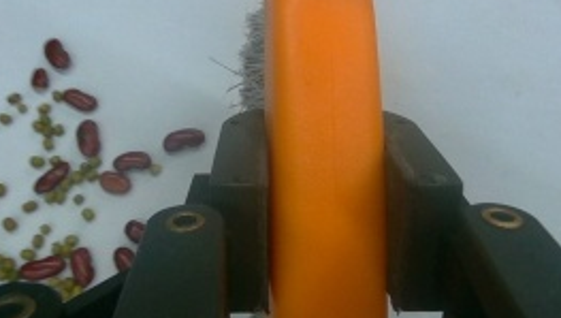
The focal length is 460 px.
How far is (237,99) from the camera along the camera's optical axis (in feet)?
0.685

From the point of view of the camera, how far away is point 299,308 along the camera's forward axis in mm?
84

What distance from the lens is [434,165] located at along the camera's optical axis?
8.1 cm

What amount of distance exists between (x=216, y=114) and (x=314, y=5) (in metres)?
0.133

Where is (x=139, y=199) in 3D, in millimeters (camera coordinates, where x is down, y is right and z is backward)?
(16, -57, -187)

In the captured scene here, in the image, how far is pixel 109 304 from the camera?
71 mm

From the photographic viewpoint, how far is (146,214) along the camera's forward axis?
0.185 meters

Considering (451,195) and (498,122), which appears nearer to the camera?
(451,195)

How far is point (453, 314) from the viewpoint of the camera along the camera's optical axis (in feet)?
0.251

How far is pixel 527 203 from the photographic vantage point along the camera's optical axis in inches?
7.93

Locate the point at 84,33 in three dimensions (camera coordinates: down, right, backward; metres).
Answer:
(-0.059, -0.092, -0.216)

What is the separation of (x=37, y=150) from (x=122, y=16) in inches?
3.00

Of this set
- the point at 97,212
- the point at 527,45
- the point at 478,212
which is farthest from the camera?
the point at 527,45

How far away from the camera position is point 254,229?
0.078 metres

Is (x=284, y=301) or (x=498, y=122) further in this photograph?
(x=498, y=122)

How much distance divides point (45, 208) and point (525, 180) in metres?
0.204

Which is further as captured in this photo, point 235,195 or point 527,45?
point 527,45

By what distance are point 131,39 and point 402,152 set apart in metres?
0.170

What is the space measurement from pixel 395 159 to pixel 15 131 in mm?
173

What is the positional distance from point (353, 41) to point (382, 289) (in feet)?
0.147

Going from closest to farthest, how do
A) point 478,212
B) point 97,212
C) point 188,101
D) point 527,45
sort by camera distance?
point 478,212 → point 97,212 → point 188,101 → point 527,45

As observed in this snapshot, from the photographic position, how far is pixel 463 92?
22.2 centimetres

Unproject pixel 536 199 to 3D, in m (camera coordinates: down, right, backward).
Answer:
(0.018, 0.112, -0.203)
